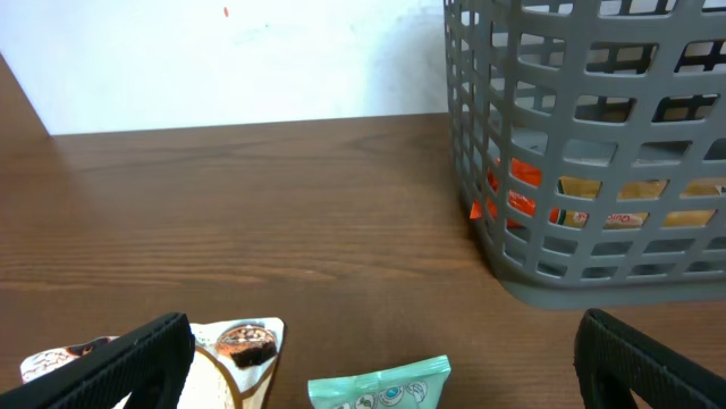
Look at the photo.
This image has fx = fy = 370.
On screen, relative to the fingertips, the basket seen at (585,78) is higher.
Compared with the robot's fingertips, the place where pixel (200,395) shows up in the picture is lower.
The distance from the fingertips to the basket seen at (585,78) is 0.147m.
